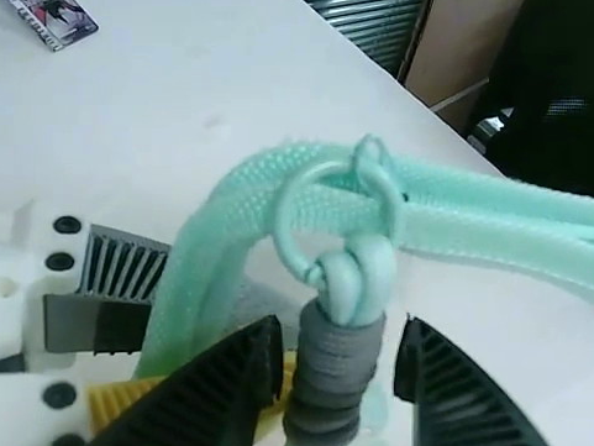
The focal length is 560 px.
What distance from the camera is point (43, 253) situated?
144 mm

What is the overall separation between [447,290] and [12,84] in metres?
0.340

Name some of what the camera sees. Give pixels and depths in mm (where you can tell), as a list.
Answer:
- small ring (322, 211)
- printed card (32, 3): 445 mm

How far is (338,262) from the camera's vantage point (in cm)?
10.4

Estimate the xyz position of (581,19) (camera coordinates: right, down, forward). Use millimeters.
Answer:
(259, -186, 505)

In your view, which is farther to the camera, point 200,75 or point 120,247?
point 200,75

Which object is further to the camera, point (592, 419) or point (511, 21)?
point (511, 21)

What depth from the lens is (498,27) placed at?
1277mm

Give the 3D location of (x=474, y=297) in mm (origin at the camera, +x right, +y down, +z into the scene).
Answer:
(127, 53, 392)

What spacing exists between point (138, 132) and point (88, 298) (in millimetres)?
281

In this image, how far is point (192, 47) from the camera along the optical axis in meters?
0.491

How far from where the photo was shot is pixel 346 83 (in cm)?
51.6

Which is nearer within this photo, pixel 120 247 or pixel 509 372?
pixel 120 247

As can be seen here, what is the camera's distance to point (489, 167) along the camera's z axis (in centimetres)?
49.4

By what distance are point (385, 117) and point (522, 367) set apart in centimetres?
24.5

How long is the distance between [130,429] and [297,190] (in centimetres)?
5.5

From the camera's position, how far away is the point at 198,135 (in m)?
0.424

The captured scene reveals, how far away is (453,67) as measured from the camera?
4.093 ft
